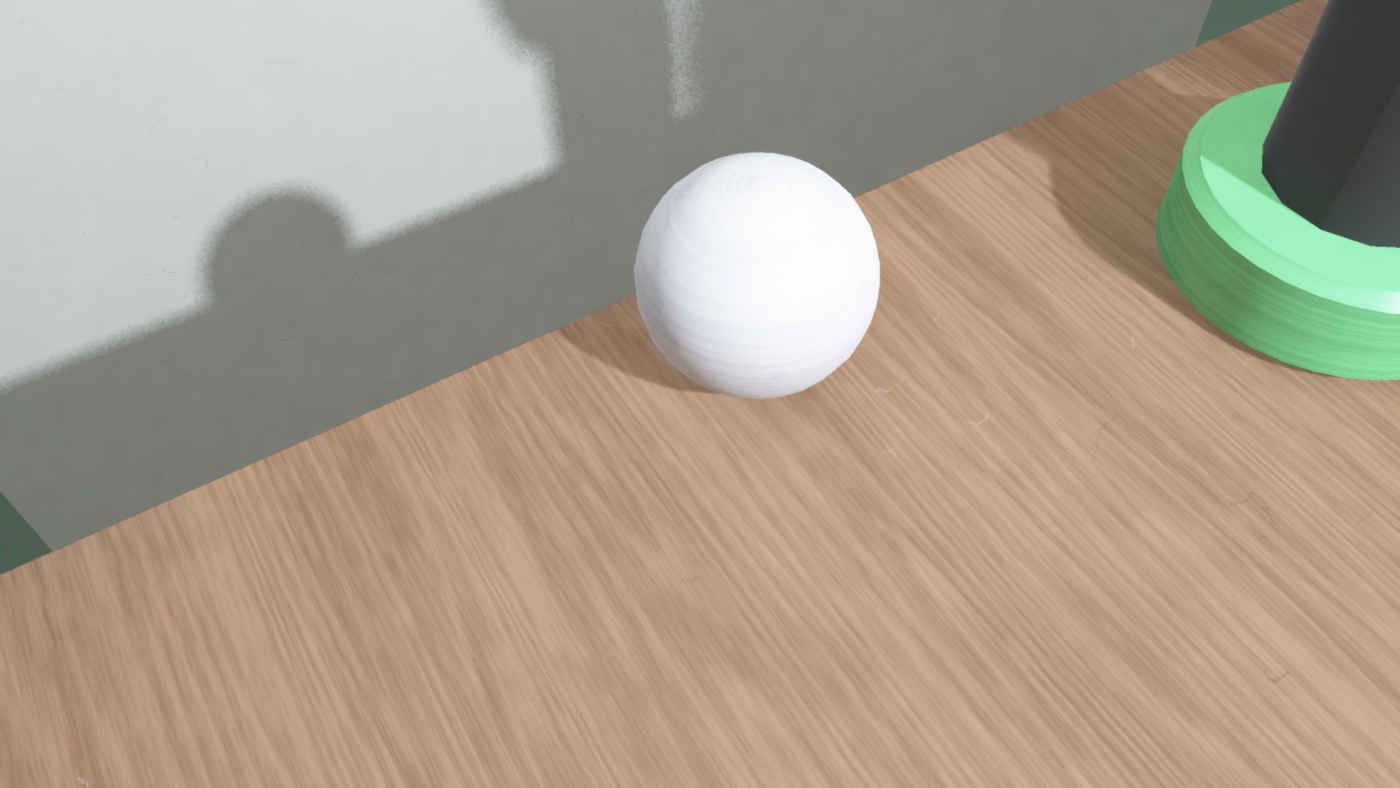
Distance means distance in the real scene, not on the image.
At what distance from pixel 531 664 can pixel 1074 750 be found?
0.129 metres

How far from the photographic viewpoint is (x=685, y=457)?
320 mm

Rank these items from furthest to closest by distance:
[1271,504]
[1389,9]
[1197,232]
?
[1197,232]
[1271,504]
[1389,9]

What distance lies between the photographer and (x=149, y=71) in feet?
1.890

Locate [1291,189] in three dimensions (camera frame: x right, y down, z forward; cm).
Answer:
(16.6, -5.7, 32.4)

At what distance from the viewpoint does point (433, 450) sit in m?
0.322

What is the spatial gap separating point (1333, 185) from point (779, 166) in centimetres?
15.2

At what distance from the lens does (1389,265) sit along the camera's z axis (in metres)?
0.313

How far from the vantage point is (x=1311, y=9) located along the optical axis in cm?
44.9

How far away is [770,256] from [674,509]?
74mm

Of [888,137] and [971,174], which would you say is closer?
[971,174]

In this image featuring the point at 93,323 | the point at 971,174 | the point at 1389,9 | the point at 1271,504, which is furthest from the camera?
the point at 93,323

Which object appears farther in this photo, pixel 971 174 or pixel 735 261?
pixel 971 174

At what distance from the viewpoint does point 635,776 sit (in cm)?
26.4

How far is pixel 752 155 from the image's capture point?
303 mm

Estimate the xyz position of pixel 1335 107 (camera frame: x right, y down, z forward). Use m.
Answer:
(0.166, -0.075, 0.302)

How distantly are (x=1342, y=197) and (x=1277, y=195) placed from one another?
2.1 cm

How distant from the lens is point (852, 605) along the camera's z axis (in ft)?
0.952

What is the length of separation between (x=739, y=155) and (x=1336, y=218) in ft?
0.543

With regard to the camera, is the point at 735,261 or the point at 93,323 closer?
the point at 735,261

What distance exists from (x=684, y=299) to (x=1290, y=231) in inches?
6.79

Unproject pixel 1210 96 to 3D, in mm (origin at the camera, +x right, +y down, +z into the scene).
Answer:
(184, -107, 416)

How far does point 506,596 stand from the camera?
293 millimetres
